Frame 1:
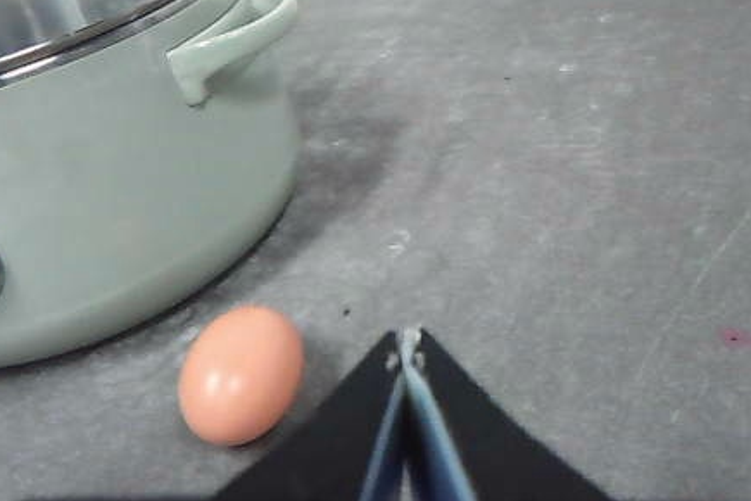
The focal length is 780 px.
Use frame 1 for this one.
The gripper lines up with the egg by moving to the left.
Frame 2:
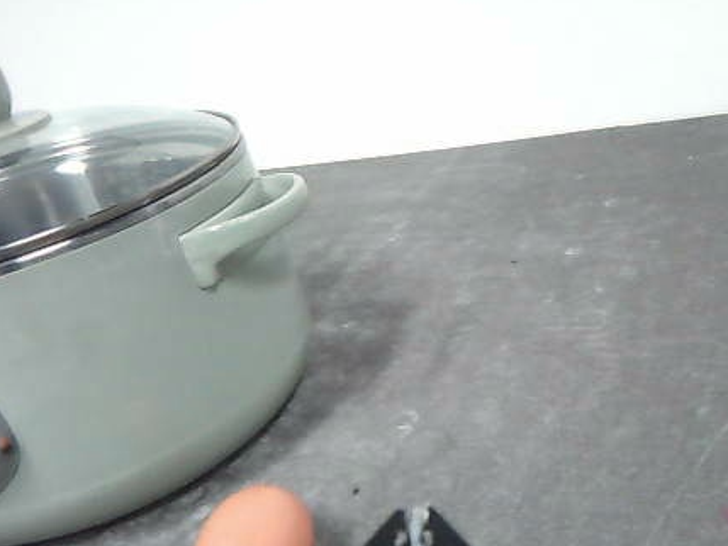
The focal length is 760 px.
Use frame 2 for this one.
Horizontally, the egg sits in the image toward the left.
